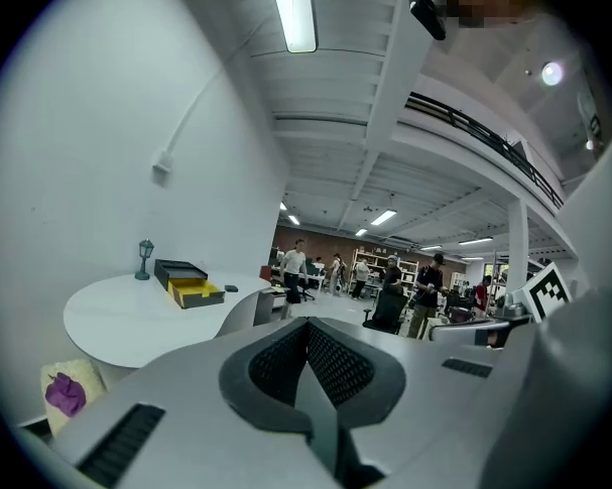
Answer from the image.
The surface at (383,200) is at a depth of 129.4 inches.
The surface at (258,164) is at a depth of 60.9 inches.
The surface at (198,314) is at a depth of 17.2 inches.
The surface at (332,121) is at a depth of 59.0 inches.
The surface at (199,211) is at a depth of 35.8 inches.
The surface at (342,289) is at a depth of 205.5 inches.
